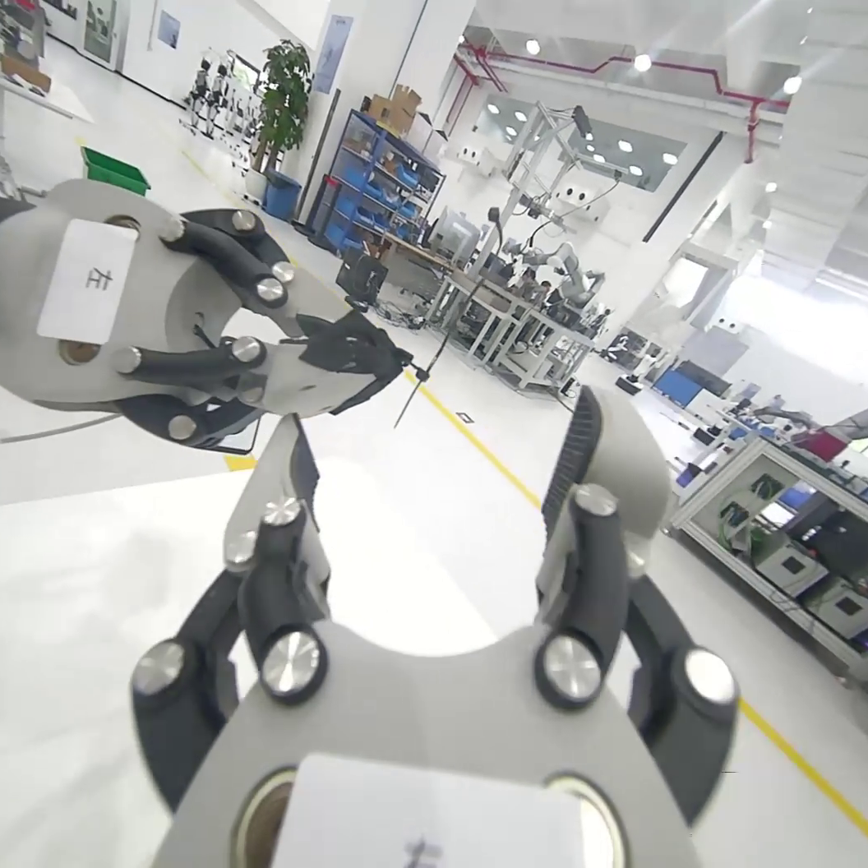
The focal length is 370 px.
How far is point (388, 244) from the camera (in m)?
4.214
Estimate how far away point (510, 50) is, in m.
5.880
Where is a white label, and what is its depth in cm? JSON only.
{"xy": [83, 299], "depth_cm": 11.3}
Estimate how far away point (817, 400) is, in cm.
468.0
